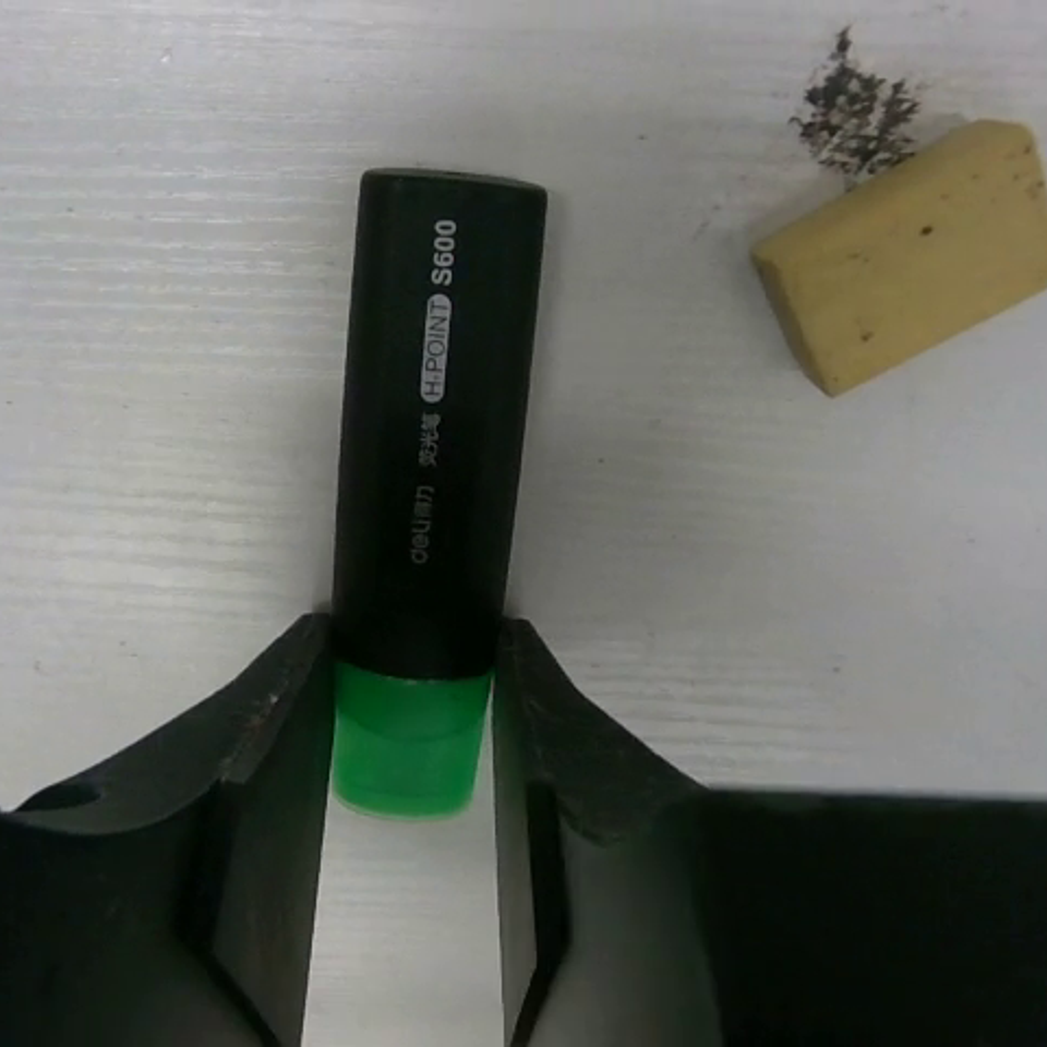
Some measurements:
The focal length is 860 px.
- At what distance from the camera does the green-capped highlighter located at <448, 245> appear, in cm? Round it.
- 11 centimeters
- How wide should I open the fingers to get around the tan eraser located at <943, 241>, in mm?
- 22 millimeters
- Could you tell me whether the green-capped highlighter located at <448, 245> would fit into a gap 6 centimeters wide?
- Yes
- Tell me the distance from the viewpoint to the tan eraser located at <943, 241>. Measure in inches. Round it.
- 4 inches
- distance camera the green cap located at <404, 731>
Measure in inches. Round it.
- 5 inches
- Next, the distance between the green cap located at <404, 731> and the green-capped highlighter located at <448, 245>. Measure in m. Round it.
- 0.07 meters
